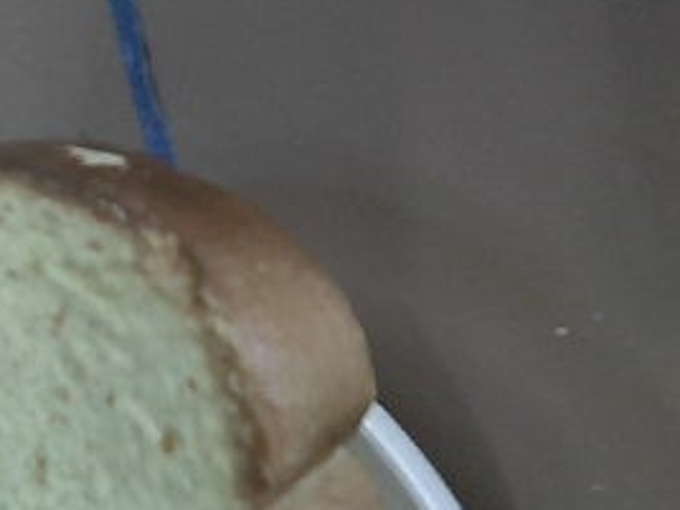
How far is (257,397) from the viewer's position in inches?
5.26

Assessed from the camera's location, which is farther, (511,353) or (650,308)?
(511,353)

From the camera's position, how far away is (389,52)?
25.8cm

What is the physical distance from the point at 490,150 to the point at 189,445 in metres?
0.13

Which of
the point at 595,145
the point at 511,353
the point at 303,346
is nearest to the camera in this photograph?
the point at 303,346

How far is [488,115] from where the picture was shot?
0.816 ft

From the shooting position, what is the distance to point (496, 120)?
0.25 m

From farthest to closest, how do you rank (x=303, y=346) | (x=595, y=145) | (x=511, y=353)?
(x=511, y=353) → (x=595, y=145) → (x=303, y=346)

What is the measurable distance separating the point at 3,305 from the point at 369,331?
0.467 ft

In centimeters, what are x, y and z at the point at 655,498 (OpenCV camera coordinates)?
(6.2, 4.8, 25.3)

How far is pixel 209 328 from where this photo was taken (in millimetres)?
134

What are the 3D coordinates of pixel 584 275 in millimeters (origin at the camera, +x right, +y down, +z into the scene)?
(48, 4, 247)

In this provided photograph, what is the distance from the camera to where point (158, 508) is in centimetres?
14.1

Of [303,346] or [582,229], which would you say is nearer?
[303,346]

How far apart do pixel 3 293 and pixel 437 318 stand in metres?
0.14

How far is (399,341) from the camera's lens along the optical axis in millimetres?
279

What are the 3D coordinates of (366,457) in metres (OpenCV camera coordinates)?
(0.005, 0.043, 0.258)

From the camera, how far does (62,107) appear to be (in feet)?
1.06

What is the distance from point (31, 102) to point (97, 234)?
0.21m

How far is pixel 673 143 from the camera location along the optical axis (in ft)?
0.75

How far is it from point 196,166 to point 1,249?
0.15m

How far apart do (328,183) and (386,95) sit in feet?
0.09
